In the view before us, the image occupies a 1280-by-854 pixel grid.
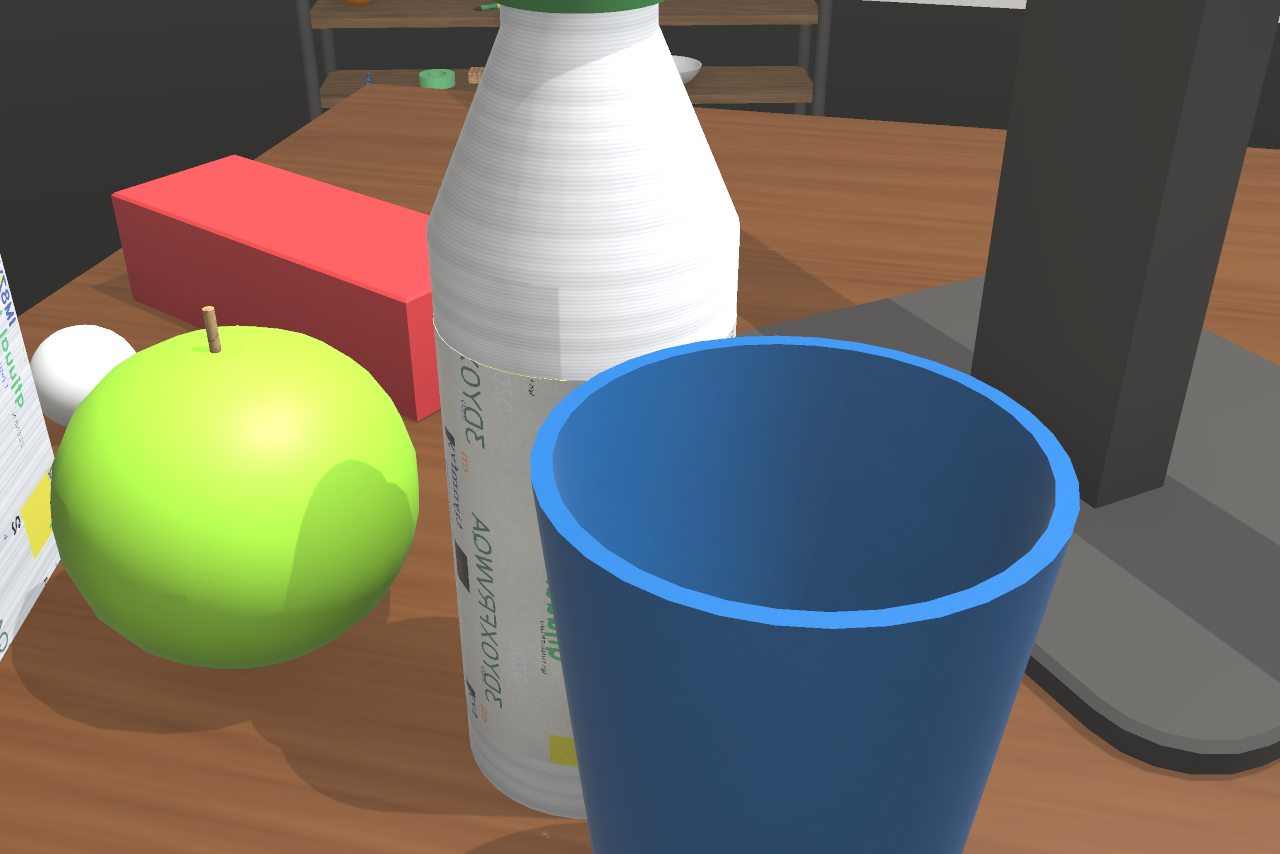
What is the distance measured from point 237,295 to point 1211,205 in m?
0.30

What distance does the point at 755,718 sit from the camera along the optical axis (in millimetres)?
156

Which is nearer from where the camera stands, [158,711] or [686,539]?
[686,539]

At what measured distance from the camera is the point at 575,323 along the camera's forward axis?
21.1cm

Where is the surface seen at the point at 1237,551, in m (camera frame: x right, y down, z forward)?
(0.154, 0.032, 0.333)

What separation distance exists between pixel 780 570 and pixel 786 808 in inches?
2.52

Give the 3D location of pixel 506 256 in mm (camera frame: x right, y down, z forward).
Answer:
(-22, -27, 209)

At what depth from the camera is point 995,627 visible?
0.507 feet

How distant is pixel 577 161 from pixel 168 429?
0.12 m

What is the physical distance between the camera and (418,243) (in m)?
0.42

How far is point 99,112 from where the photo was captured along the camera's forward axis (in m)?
3.46

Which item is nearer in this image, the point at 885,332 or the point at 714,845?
the point at 714,845

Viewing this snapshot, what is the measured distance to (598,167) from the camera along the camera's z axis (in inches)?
8.08

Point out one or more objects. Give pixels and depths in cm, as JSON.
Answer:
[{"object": "block", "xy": [289, 265], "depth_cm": 41.4}]

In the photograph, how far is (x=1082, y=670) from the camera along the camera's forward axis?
29.4 cm

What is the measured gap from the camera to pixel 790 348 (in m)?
0.21

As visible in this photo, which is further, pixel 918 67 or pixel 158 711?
pixel 918 67

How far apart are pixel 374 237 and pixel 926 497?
0.27 metres
